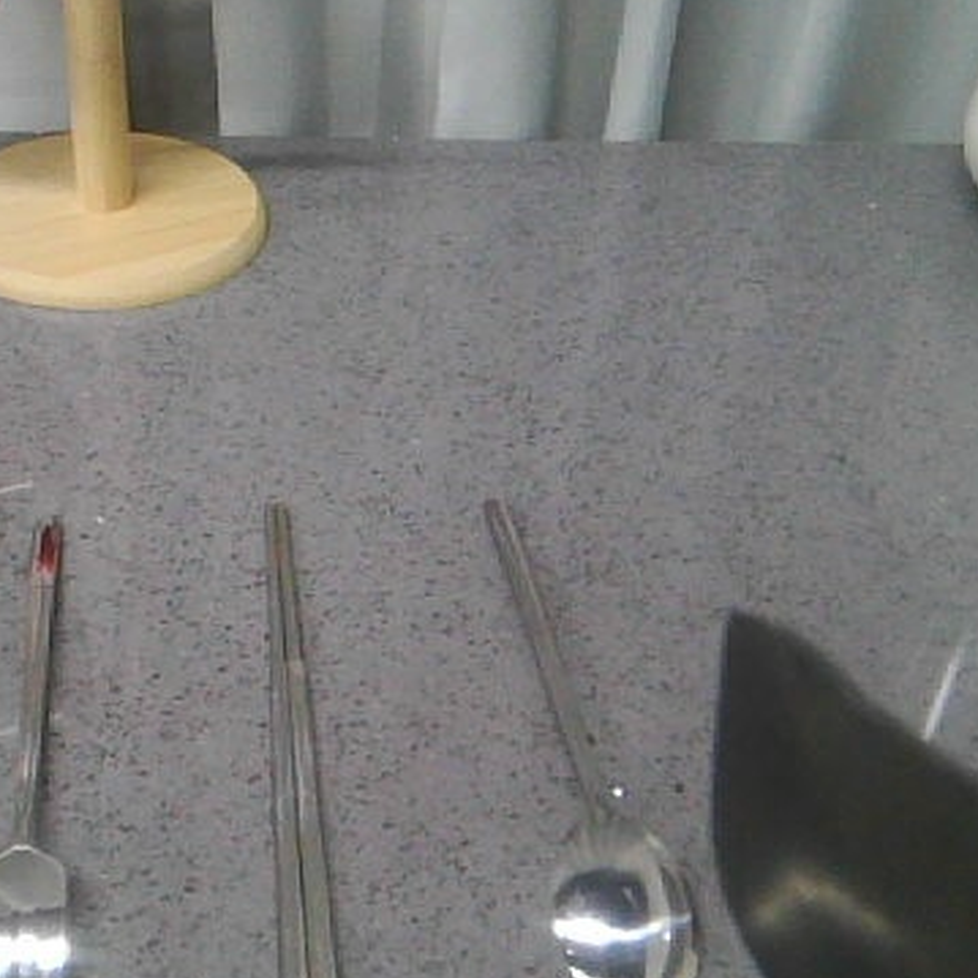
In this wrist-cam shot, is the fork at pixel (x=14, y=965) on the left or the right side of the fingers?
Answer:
left
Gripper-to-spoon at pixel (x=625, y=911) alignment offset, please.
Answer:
right: 0.071 m and down: 0.172 m
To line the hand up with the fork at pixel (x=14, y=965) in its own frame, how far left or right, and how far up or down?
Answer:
left: 0.080 m and down: 0.172 m
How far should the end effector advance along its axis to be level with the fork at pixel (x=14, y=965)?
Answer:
0.158 m
